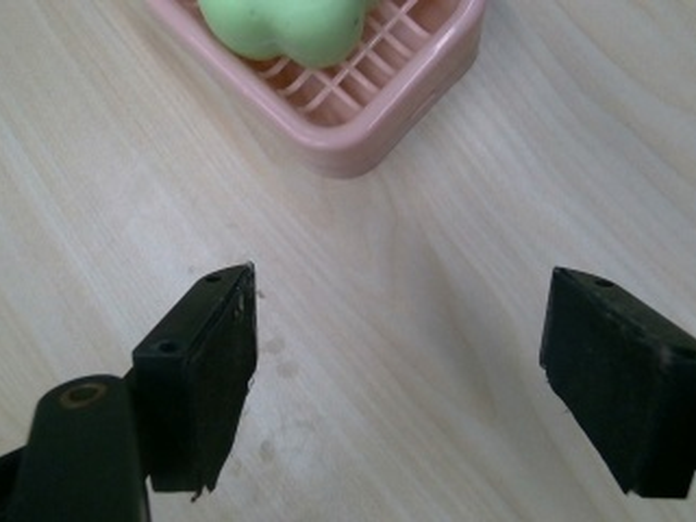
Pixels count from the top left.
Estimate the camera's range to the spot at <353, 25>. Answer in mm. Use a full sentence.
In camera coordinates, the spot at <353, 25> has a depth of 144 millimeters.

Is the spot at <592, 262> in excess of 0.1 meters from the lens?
Yes.

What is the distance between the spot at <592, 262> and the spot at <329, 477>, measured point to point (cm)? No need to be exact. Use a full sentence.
Measured in 3D, the distance from the spot at <592, 262> to the spot at <329, 477> is 13 centimeters.

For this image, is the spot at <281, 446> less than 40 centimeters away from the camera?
Yes.

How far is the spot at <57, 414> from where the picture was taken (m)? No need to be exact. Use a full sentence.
The spot at <57, 414> sits 0.06 meters from the camera.

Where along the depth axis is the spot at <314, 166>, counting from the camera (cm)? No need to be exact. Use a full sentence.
The spot at <314, 166> is at a depth of 17 centimeters.

